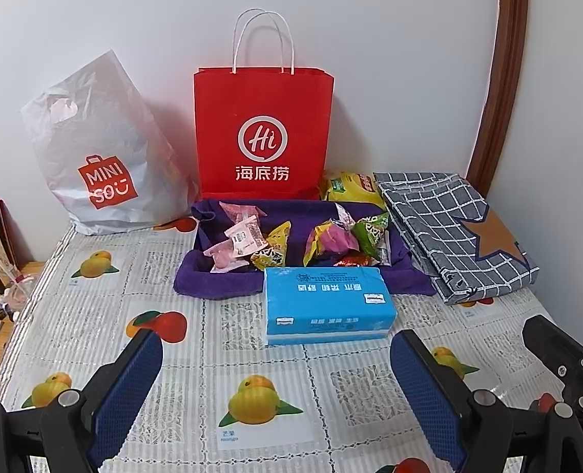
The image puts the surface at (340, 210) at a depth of 22.6in.
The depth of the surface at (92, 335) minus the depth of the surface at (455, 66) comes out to -9.9in.
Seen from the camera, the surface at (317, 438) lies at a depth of 10.7in.
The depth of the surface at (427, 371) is 3.3in.
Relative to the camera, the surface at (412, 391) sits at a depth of 3.6in.
